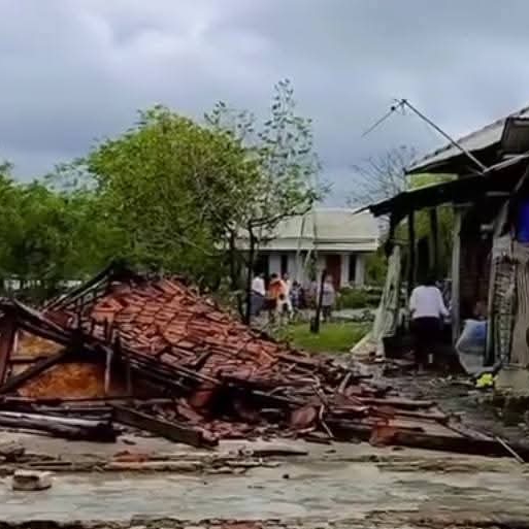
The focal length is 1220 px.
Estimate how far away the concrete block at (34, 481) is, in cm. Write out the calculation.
Edges: (11, 480), (52, 481)
Physical size ≈ 30.5 cm
Size in pixels = √((52 - 11)² + (481 - 480)²) = 41 px
Depth = focal length · physical size / size in pixels = 1220 · 30.5 / 41 = 907.6 cm
